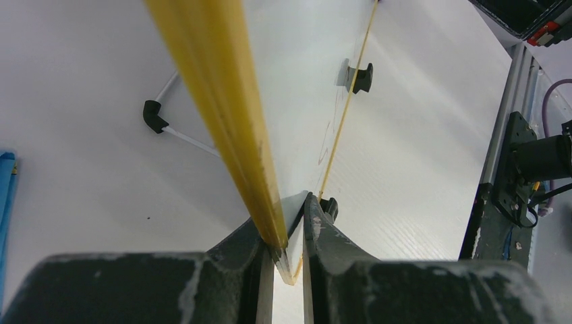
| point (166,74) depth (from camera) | 8.7 in |
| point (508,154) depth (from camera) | 15.2 in |
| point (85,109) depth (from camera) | 7.6 in |
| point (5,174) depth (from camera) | 6.4 in |
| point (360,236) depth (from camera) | 10.9 in |
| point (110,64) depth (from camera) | 8.1 in |
